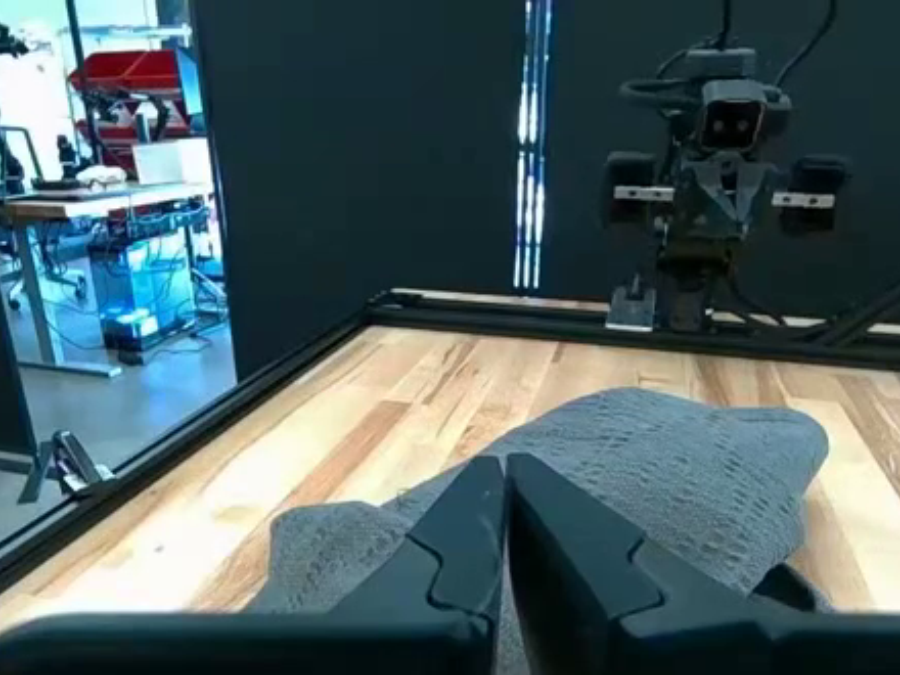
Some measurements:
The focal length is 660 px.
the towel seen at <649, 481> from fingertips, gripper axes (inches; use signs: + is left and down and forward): (-3, 4, 7)
